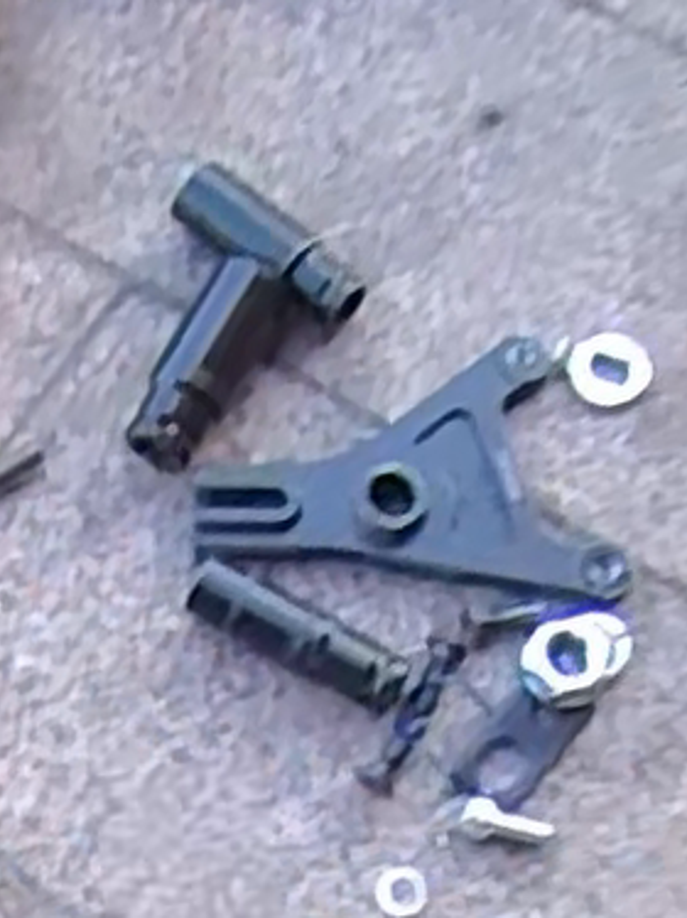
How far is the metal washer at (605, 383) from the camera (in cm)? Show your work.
Endpoints: (564, 370), (654, 370)
True size ≈ 3.2 cm
Size in pixels = 654 − 564 = 90 px
Focal length ≈ 1700 px
Depth = focal length × true size / size in pixels = 1700 × 3.2 / 90 = 60.4 cm
